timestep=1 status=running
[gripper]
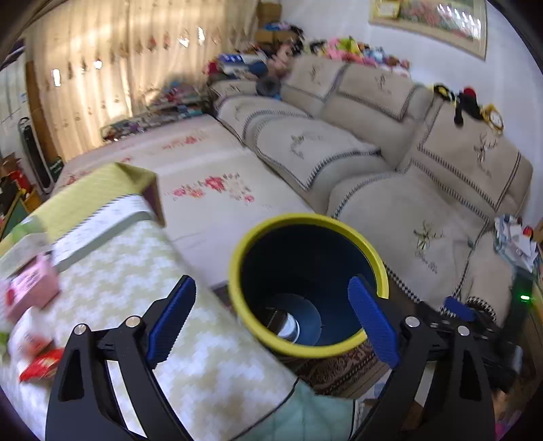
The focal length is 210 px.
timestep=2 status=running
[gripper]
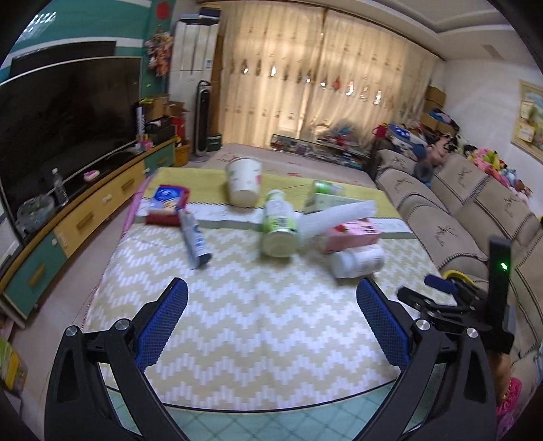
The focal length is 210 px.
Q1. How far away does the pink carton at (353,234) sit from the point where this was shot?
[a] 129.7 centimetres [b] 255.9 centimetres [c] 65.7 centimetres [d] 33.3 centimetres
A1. d

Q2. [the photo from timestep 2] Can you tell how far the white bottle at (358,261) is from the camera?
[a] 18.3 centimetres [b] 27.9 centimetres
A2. b

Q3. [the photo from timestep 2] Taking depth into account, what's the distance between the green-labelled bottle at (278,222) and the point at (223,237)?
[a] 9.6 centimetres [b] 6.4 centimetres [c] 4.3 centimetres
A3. a

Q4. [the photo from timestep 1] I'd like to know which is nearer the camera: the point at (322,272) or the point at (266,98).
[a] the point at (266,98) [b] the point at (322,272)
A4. b

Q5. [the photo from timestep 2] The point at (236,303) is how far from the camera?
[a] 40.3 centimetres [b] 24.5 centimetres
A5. b

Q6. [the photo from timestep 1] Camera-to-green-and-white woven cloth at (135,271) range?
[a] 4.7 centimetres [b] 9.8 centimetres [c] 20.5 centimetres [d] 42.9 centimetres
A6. c

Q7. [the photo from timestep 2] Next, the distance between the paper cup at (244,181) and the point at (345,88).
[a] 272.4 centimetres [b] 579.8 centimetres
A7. a

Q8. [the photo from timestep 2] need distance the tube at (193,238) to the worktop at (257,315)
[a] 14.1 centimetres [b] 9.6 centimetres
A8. a

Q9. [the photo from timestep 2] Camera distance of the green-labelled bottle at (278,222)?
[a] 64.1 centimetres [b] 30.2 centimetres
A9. b

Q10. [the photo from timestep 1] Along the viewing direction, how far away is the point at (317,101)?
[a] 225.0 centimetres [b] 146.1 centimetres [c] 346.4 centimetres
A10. b

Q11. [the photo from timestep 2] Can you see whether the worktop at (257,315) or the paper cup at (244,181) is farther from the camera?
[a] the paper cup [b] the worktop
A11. a

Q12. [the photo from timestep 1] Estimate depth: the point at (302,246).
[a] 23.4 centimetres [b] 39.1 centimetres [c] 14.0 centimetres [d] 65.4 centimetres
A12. b

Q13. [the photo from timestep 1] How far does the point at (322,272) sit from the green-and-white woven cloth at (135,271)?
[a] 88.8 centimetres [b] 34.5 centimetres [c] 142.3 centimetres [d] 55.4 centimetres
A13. b

